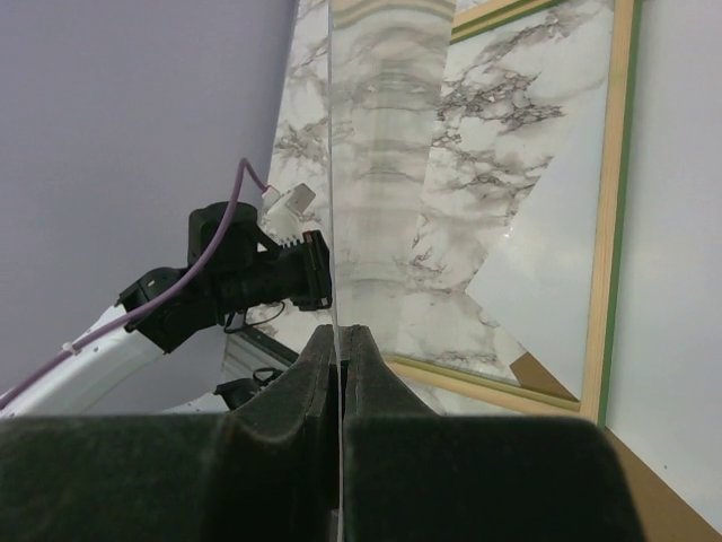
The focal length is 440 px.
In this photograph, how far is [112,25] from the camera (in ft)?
2.235

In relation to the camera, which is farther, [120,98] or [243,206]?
[120,98]

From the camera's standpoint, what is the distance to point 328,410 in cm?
8.0

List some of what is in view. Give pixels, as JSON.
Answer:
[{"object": "thin clear pane", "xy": [372, 169]}]

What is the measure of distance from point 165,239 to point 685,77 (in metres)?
0.763

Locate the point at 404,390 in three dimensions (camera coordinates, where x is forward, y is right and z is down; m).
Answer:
(0.087, 0.008, 0.023)

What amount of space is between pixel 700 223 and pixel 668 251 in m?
0.031

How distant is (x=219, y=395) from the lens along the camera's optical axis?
0.615m

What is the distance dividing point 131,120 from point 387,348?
55.6cm

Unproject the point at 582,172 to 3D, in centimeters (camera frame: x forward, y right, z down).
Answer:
(42.6, 21.2, -9.8)

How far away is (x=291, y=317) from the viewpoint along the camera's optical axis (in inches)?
30.04

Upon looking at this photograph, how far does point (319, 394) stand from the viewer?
0.085m

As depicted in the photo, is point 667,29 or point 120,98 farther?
point 120,98

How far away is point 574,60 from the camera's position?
0.437m

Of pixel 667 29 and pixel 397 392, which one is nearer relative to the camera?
pixel 397 392

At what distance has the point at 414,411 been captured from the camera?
2.96 inches

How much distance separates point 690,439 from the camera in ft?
1.148
